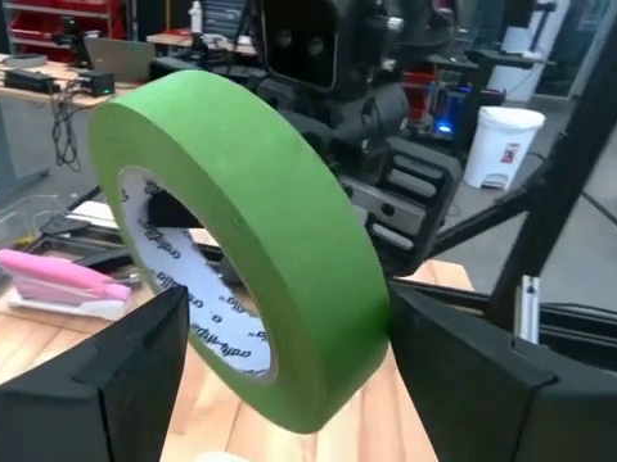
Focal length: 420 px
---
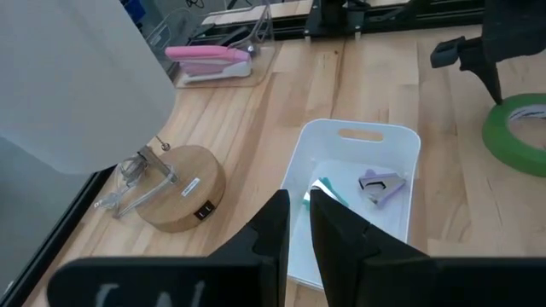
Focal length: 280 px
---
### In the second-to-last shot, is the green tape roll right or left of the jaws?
left

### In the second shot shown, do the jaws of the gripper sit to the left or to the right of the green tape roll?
left

